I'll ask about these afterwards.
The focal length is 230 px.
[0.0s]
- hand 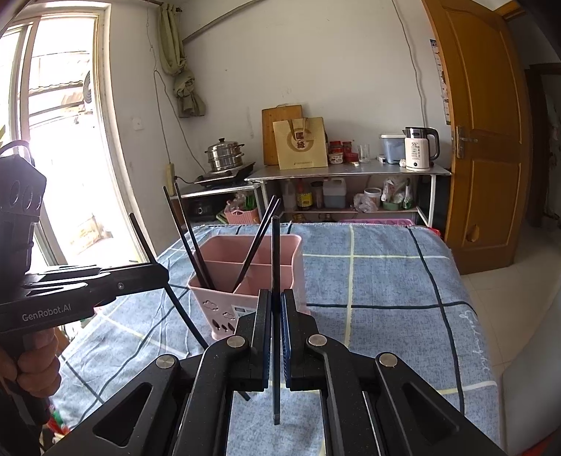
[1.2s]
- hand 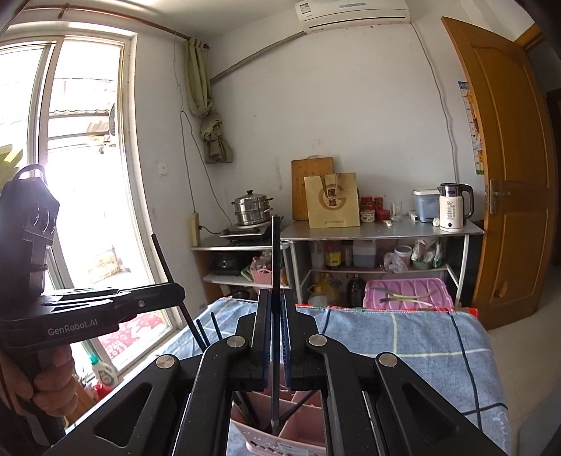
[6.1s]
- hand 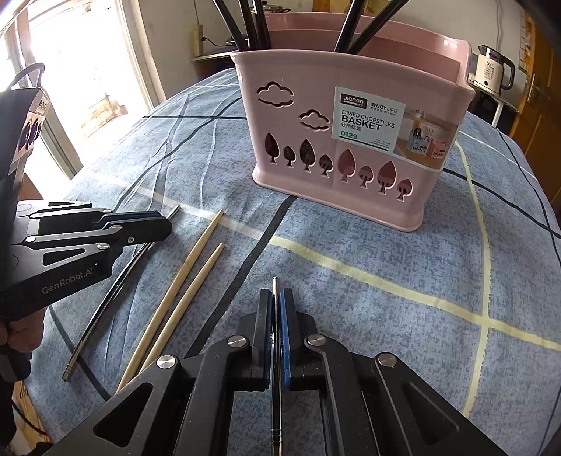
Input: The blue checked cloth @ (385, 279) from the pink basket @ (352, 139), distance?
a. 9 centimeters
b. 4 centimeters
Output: a.
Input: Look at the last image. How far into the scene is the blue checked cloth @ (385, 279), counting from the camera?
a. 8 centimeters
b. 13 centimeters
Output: b.
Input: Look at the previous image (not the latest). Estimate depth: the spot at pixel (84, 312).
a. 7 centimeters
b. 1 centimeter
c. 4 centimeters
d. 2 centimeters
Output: a.
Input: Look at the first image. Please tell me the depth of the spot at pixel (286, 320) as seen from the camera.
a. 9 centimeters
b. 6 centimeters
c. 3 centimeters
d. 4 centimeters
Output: a.
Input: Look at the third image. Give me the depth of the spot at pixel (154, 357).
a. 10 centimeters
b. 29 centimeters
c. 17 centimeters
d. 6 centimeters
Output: a.
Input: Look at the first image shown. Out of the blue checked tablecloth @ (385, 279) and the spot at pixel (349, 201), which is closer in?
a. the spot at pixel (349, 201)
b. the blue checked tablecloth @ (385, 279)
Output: b.
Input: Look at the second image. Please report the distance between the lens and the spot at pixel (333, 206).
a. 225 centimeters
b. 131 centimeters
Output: b.
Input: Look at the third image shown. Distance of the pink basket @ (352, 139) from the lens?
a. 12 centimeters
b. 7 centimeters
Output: a.
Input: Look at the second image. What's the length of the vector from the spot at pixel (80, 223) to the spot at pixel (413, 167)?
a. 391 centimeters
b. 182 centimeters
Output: a.
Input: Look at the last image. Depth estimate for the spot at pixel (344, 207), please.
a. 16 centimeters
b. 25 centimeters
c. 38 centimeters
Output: a.
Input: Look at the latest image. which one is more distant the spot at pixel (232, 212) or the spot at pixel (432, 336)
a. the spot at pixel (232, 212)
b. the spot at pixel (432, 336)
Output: a.
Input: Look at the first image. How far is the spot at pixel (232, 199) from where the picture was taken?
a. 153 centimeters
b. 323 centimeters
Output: a.
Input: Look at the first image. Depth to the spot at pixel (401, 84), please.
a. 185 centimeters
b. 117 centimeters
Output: b.
